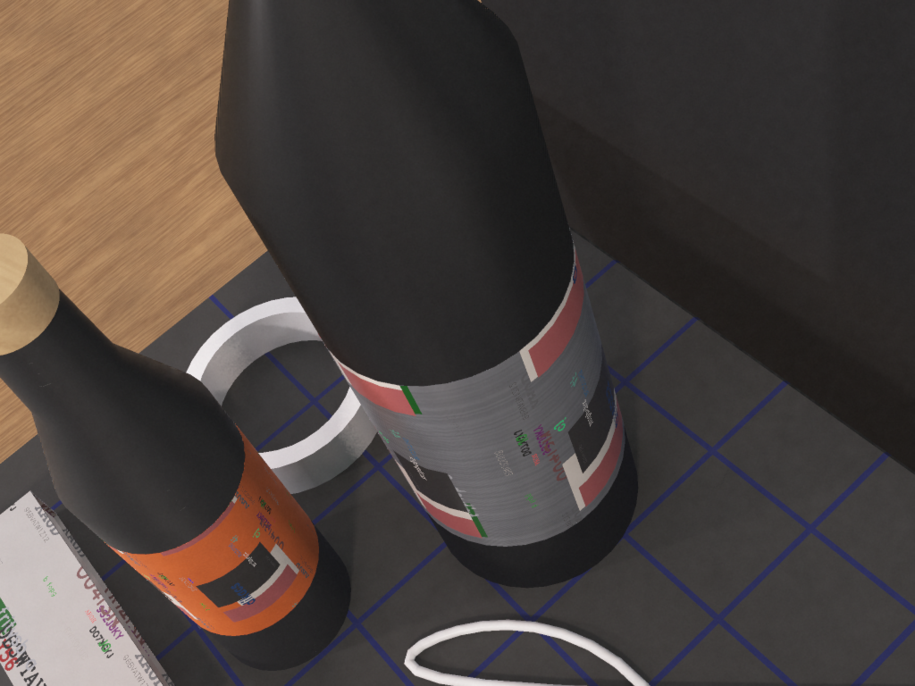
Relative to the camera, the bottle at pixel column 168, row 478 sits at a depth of 38.3 cm.
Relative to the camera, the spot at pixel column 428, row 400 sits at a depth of 37.3 cm.
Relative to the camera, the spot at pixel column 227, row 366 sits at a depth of 58.1 cm.
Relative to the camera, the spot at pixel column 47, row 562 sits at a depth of 52.6 cm.
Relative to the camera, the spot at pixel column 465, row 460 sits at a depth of 40.3 cm.
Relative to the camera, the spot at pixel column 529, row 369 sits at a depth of 37.4 cm.
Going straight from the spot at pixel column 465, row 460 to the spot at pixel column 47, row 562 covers 22.6 cm.
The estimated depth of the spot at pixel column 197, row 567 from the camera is 41.7 cm.
